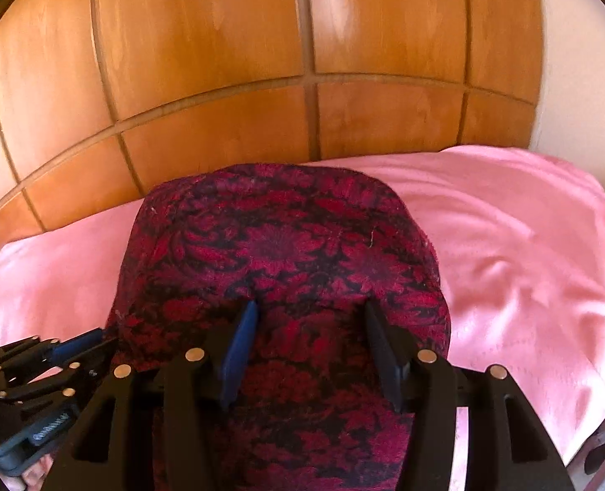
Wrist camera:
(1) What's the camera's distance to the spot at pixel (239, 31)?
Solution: From the lens, the spot at pixel (239, 31) is about 31.8 centimetres away.
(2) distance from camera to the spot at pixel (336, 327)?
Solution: Seen from the camera, the spot at pixel (336, 327) lies at a depth of 11.1 centimetres.
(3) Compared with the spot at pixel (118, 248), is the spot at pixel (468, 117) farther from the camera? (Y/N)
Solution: Y
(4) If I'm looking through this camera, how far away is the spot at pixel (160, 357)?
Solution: The distance between the lens and the spot at pixel (160, 357) is 9.3 centimetres.
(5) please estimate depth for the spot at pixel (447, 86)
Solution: The spot at pixel (447, 86) sits 45.8 centimetres from the camera.
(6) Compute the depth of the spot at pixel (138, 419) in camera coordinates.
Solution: The camera sees the spot at pixel (138, 419) at a depth of 5.4 centimetres.
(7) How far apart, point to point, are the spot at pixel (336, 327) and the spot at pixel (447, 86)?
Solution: The distance separating the spot at pixel (336, 327) and the spot at pixel (447, 86) is roughly 63.5 centimetres.
